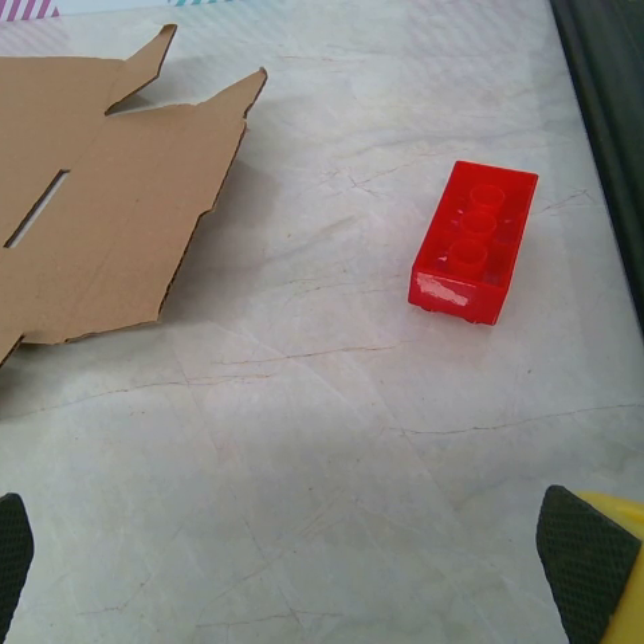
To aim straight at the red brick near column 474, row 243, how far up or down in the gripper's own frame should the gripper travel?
Up by 1.6 centimetres
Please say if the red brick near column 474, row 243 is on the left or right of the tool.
Right
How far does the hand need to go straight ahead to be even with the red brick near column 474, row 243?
11.0 centimetres
